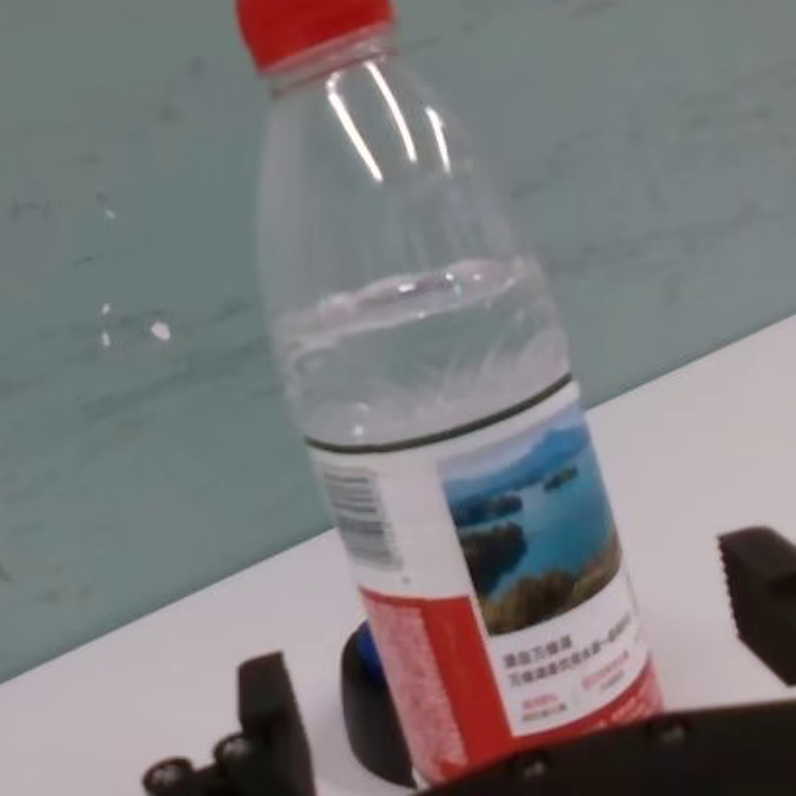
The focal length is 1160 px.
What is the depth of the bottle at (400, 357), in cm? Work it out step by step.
Actual span ≈ 6.2 cm
Endpoints: (284, 395), (555, 309)
Span in the image = sqrt((555 - 284)^2 + (395 - 309)^2) = 284 px
Depth = focal length * actual span / span in the image = 1160 * 6.2 / 284 = 25.3 cm
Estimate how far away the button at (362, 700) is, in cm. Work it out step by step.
Actual span ≈ 4.5 cm
Endpoints: (344, 643), (389, 781)
Span in the image = sqrt((389 - 344)^2 + (781 - 643)^2) = 145 px
Depth = focal length * actual span / span in the image = 1160 * 4.5 / 145 = 36.0 cm
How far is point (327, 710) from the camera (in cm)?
41.4
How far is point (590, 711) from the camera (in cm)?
25.4
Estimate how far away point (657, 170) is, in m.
0.650
